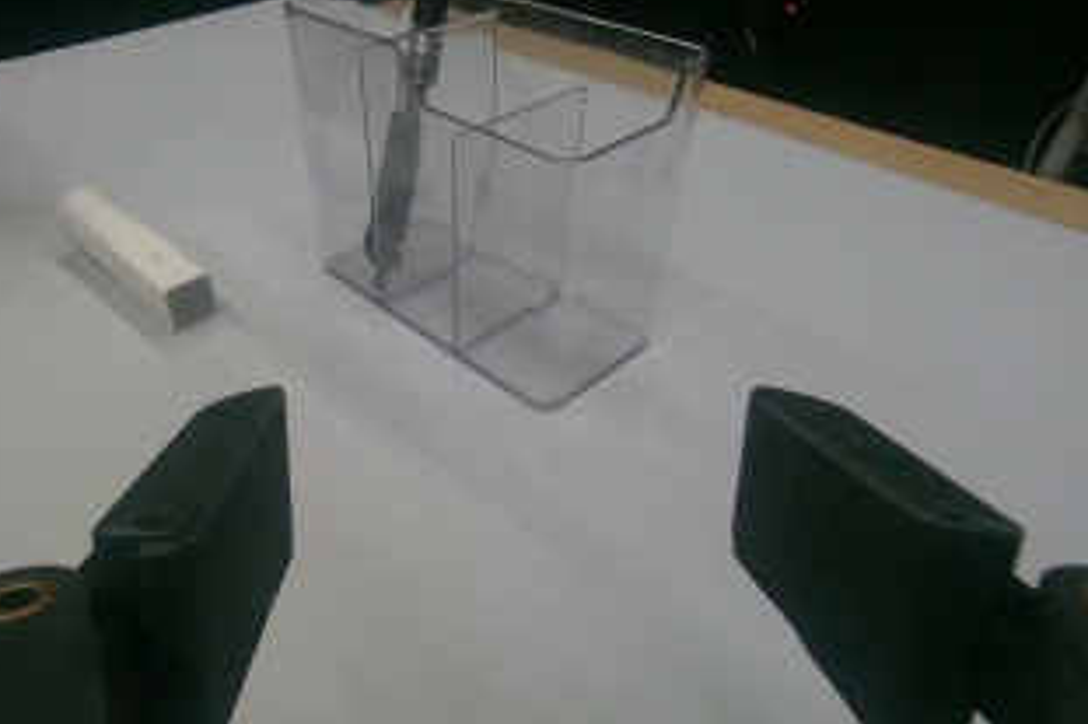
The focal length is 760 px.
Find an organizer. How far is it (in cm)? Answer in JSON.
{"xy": [509, 225], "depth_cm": 21.4}
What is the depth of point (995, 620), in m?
0.065
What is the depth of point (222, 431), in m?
0.086
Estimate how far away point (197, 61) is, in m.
0.522
